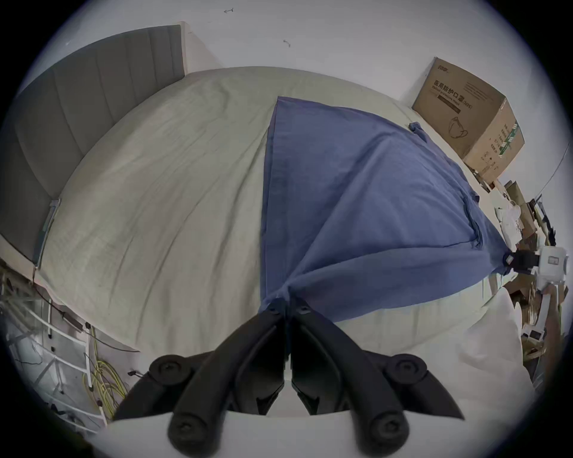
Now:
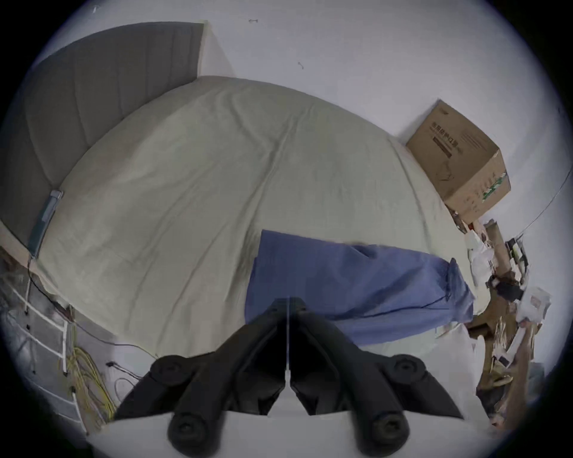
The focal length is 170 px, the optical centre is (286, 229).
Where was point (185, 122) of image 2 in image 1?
[173, 108]
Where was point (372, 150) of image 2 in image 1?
[378, 110]
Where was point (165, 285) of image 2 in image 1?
[144, 262]
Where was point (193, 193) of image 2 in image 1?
[179, 162]
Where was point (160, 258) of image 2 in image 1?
[141, 234]
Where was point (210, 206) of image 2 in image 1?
[197, 170]
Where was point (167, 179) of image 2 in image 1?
[154, 157]
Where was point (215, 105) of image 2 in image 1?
[203, 90]
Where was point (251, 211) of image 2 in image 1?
[244, 168]
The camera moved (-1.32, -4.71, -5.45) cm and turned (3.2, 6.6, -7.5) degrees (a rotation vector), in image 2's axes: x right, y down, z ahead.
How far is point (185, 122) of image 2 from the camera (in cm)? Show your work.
In image 1: (173, 108)
Lens distortion: too large to triangulate
Depth by eye ≈ 33.1 cm
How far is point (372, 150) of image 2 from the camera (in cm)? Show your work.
In image 1: (378, 110)
Lens distortion: too large to triangulate
Depth by eye ≈ 56.0 cm
